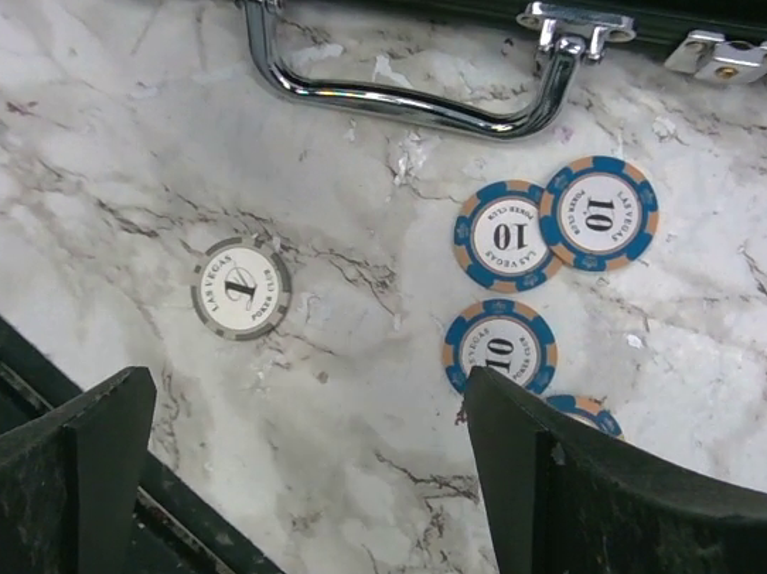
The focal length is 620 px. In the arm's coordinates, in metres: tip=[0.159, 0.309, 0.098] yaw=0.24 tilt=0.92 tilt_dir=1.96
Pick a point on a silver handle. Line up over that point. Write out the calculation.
Silver handle: pixel (578, 31)
Where the gripper would land: (364, 361)
Error right in the picture ≈ 0.073 m
Error up in the picture ≈ 0.102 m
Picture right, in the arm's axes = (cos(yaw), sin(yaw)) = (cos(0.24), sin(0.24)) = (0.971, 0.238)
Picture up, in the arm's axes = (-sin(yaw), cos(yaw)) = (-0.238, 0.971)
Move = error right × picture right + error up × picture up = 0.073 × (0.971, 0.238) + 0.102 × (-0.238, 0.971) = (0.047, 0.116) m
Goal = tip + move = (0.159, 0.309) + (0.047, 0.116) = (0.206, 0.425) m
Length of the move = √(0.047² + 0.116²) = 0.125 m
Lined up before the move (within 0.02 m)? 0.125 ≥ 0.02, so no
